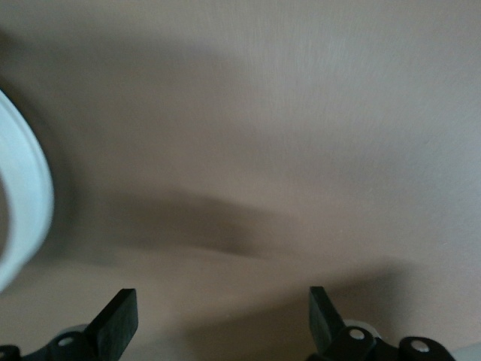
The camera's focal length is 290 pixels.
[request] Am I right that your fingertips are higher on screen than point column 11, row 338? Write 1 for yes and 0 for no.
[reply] 1
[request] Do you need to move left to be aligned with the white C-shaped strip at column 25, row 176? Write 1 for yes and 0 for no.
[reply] 1
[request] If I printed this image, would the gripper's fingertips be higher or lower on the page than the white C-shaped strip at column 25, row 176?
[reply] lower
